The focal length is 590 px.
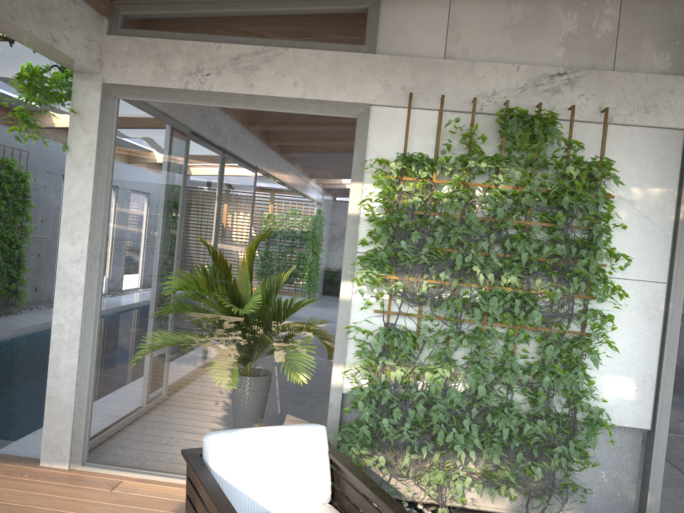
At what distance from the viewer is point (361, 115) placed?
12.7 feet

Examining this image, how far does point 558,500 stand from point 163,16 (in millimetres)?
4066

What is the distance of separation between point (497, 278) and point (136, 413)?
2.60m

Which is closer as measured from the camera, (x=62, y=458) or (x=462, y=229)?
(x=462, y=229)

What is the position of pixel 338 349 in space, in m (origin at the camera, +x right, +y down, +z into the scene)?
(-0.02, 0.61, 3.91)

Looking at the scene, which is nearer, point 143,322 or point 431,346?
point 431,346

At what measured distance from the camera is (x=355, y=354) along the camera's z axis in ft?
12.9

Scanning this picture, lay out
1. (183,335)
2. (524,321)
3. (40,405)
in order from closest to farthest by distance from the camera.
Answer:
(524,321) → (183,335) → (40,405)

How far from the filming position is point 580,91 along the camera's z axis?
147 inches

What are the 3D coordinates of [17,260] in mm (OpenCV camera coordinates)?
(-5351, 60, 9754)

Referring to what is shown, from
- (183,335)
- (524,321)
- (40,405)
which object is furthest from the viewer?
(40,405)

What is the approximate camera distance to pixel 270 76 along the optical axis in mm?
3899

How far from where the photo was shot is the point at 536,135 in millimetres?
3657

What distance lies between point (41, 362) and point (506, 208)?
6.04 meters

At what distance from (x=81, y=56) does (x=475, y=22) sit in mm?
2523

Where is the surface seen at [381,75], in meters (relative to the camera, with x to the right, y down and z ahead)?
(0.26, -1.17, 3.84)

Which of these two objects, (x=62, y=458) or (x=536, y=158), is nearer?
(x=536, y=158)

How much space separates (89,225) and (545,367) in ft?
10.1

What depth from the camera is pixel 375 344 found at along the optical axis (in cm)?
364

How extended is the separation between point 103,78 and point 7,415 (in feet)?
10.5

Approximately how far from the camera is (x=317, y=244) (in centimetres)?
395

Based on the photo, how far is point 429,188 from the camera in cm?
371

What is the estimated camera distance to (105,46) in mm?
3991
